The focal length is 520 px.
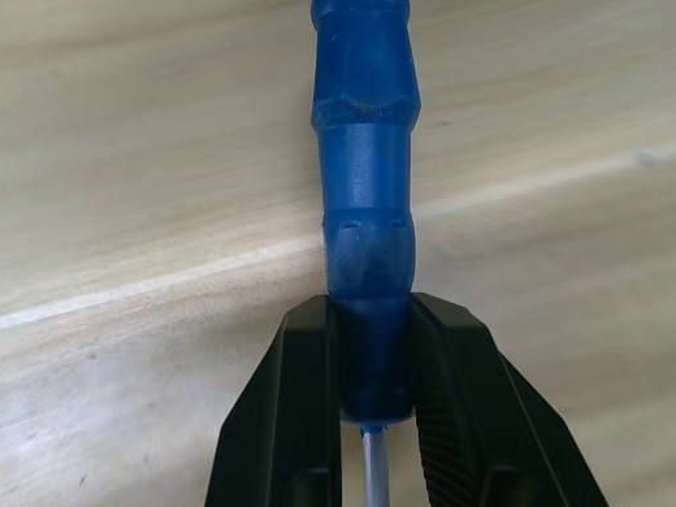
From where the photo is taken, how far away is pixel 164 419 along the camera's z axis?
0.12 m

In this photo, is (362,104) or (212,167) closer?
(362,104)

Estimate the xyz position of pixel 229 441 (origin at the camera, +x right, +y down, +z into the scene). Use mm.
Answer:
(-14, 24, 65)

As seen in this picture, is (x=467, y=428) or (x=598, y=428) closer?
(x=467, y=428)

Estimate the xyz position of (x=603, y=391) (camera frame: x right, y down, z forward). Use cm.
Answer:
(6.4, 3.3, 12.3)

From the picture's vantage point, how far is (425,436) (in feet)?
0.26

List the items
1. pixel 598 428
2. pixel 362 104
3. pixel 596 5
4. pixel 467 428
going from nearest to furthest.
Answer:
1. pixel 467 428
2. pixel 362 104
3. pixel 598 428
4. pixel 596 5

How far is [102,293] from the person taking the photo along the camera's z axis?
0.398 ft

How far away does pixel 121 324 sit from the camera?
0.12 metres

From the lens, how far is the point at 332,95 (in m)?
0.09

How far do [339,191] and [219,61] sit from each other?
0.07 m

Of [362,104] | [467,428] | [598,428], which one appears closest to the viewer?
[467,428]

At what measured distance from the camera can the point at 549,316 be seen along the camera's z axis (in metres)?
0.13

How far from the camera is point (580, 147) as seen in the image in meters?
0.14

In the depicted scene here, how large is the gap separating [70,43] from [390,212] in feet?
0.34

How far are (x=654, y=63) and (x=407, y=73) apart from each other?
3.57 inches

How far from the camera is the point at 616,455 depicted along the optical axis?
4.75 inches

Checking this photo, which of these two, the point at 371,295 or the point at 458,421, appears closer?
the point at 458,421

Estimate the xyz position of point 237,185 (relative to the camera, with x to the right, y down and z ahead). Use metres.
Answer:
(-0.025, -0.017, 0.127)

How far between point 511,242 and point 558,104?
4.0cm

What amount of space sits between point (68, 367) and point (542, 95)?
0.451ft

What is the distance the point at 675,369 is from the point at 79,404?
143 mm

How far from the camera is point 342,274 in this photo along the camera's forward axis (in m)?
0.09
